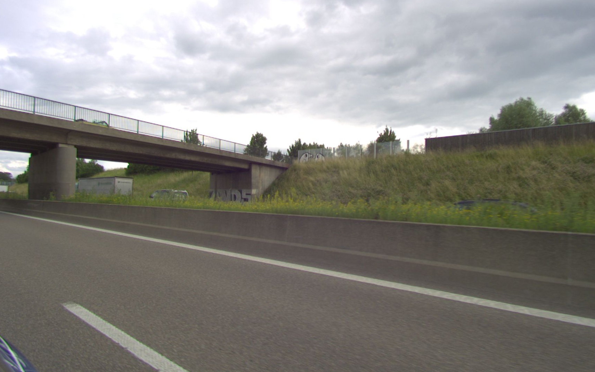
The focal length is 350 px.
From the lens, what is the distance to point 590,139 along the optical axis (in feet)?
96.2

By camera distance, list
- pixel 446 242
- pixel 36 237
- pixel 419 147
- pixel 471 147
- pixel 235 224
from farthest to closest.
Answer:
pixel 419 147
pixel 471 147
pixel 36 237
pixel 235 224
pixel 446 242

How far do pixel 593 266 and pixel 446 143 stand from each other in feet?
114

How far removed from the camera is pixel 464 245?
553 centimetres

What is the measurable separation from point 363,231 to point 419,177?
93.7 feet

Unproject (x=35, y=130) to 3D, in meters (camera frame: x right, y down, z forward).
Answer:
(-17.51, -3.56, 22.65)

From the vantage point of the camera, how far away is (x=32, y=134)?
22501 millimetres

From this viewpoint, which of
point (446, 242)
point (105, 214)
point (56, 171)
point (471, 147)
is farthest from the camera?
point (471, 147)

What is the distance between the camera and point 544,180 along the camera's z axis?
26150 mm

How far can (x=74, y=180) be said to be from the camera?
24.4m

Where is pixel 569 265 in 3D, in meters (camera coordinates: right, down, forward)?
(3.56, 1.01, 4.65)

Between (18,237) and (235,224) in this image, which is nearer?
(235,224)

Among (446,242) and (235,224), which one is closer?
(446,242)

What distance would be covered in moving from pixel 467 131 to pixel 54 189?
36.8 m

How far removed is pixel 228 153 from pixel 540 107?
36.0 metres

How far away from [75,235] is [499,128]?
38.0m

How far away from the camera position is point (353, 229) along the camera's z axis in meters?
6.80

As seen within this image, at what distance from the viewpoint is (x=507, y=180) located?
2803cm

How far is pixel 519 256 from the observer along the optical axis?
16.4ft

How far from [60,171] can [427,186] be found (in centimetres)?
2938

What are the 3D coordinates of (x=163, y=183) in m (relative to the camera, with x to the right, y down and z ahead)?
(-26.64, -0.42, 67.94)

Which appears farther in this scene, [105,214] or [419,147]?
[419,147]

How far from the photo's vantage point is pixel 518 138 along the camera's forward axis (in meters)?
32.5
